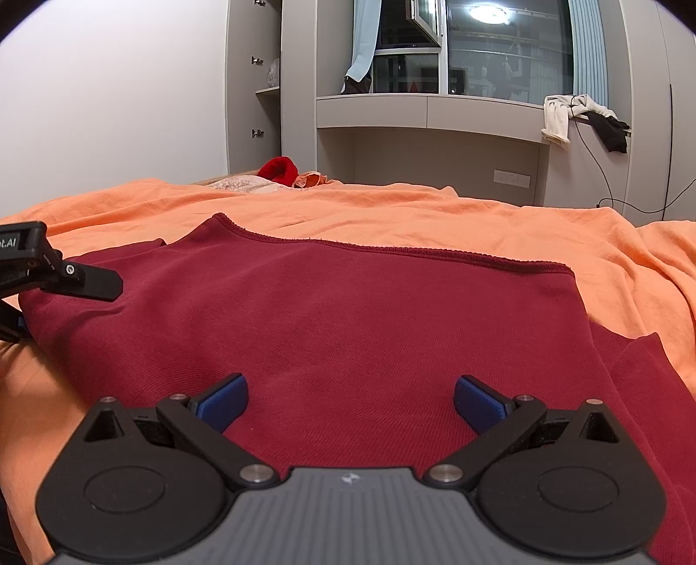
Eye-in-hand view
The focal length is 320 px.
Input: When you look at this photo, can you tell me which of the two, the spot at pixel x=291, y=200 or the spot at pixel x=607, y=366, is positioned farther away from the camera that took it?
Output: The spot at pixel x=291, y=200
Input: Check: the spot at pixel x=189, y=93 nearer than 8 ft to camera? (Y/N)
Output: Y
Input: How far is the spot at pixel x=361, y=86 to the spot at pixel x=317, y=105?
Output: 1.1 ft
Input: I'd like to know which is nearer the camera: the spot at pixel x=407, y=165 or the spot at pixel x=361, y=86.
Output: The spot at pixel x=361, y=86
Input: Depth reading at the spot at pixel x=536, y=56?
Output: 5.4 ft
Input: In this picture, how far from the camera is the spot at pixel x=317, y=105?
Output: 5.8 ft
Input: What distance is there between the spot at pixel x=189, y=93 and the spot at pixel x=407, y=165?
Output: 5.2 ft
